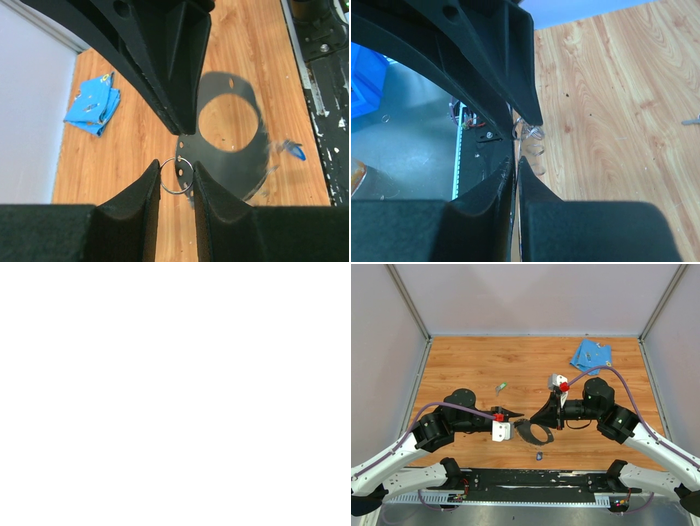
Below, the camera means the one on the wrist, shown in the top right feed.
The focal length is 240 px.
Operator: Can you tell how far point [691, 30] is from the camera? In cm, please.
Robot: 54.5 cm.
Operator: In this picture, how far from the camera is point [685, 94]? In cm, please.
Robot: 46.7 cm.
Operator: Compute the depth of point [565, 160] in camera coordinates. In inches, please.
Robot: 18.0 in.
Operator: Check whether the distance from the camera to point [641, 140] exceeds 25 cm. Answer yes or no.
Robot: Yes.
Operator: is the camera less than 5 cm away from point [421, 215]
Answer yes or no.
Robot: Yes.
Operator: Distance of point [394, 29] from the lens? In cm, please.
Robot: 13.1 cm.
